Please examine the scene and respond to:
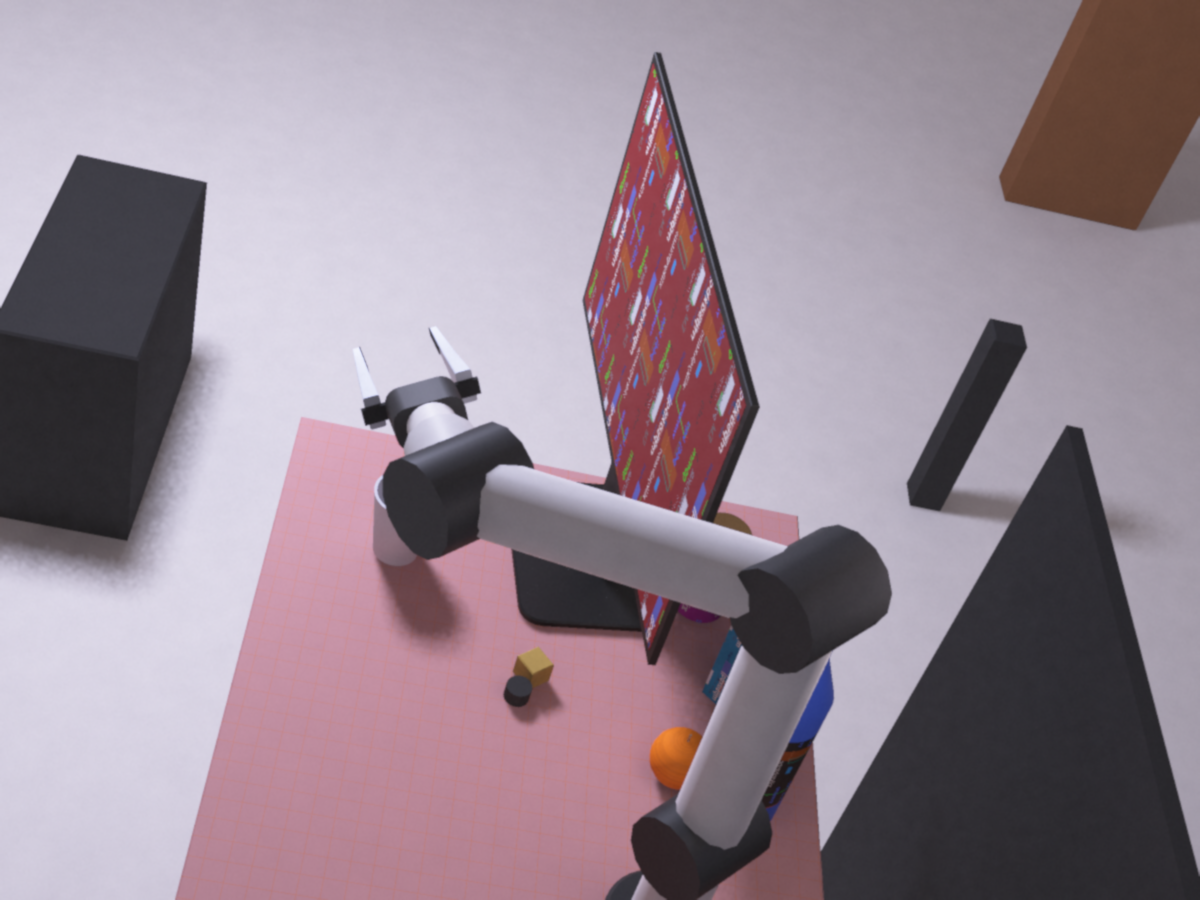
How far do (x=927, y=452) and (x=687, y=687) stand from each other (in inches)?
68.97

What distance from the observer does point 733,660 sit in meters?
1.732

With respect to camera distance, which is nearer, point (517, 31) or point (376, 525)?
point (376, 525)

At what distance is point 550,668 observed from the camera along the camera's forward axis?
68.14 inches

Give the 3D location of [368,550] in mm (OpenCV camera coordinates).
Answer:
(-253, 110, 1823)

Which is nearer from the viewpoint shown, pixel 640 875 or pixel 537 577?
pixel 640 875

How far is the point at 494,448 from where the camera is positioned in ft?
4.241

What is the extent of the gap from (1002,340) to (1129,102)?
1.403 meters

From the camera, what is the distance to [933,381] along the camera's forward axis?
3807 millimetres

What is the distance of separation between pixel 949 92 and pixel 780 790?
11.791 feet

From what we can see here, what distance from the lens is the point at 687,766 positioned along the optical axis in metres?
1.650

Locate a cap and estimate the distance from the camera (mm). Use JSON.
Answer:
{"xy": [517, 691], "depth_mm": 1707}

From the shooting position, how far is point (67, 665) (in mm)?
2699

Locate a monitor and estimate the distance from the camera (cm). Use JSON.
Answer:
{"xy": [654, 370], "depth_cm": 165.9}

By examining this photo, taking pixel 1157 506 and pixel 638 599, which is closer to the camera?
pixel 638 599

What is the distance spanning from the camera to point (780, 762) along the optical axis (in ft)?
5.219

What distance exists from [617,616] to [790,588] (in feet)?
2.155

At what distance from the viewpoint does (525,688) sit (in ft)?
5.618

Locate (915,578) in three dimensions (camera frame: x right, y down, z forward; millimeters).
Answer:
(628, 256, 3318)
